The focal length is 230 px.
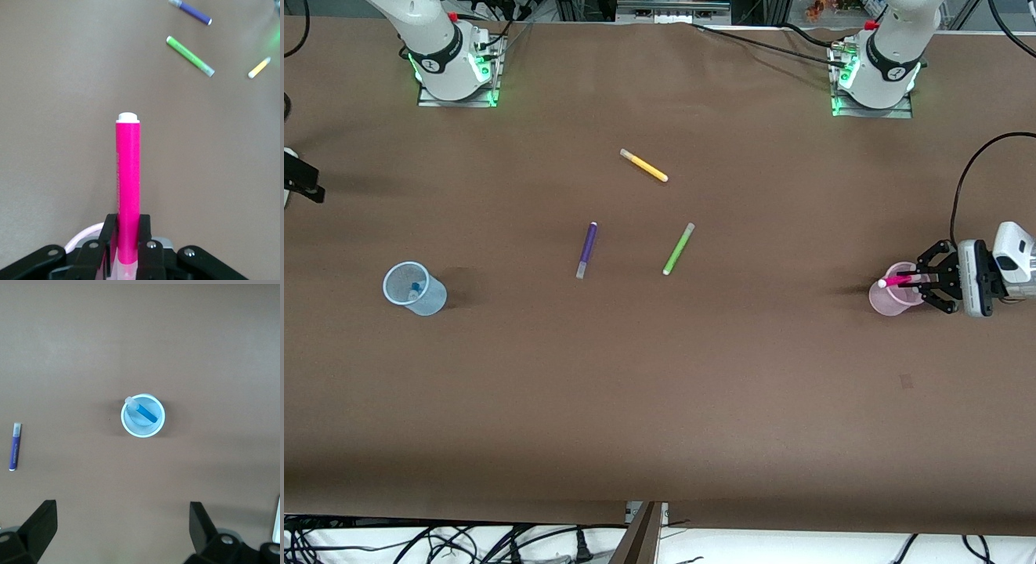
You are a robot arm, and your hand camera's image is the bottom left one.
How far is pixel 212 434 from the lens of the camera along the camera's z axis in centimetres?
56.0

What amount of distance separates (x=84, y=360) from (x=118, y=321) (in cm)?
12.1

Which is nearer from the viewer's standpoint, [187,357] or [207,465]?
[187,357]

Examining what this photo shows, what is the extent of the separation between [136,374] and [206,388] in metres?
0.170

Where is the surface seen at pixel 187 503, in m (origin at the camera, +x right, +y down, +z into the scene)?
(0.128, 0.210, 0.596)

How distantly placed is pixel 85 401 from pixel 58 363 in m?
0.112

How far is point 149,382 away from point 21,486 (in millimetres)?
448

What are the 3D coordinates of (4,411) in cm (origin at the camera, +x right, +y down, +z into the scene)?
(-35.1, -3.2, 58.0)

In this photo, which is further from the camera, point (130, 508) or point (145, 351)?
point (130, 508)

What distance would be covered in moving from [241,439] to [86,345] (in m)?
0.442

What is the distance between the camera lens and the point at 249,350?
520mm

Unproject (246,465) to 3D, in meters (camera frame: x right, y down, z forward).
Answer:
(0.269, 0.106, 0.569)

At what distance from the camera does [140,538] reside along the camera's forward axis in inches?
24.55

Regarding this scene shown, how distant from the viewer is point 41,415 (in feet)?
1.892

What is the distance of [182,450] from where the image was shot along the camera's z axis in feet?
1.875

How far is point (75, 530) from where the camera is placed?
631 millimetres

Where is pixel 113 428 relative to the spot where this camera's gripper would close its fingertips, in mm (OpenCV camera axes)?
(-56, -49, 408)

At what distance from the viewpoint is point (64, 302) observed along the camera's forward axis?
1.719 ft

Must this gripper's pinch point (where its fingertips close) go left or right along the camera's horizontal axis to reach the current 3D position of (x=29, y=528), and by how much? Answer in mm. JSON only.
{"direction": "left", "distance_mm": 46}

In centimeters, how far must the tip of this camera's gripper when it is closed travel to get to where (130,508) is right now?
47.7

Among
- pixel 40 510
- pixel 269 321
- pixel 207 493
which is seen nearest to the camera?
pixel 40 510

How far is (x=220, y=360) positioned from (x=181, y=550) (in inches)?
20.28

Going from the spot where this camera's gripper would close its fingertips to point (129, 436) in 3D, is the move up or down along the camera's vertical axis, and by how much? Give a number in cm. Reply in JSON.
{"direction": "up", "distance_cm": 2.9}

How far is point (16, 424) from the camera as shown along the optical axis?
0.580 m

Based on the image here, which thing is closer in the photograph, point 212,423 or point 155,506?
point 212,423

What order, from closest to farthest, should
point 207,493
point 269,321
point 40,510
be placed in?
point 40,510 < point 269,321 < point 207,493

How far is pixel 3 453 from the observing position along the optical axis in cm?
60.1
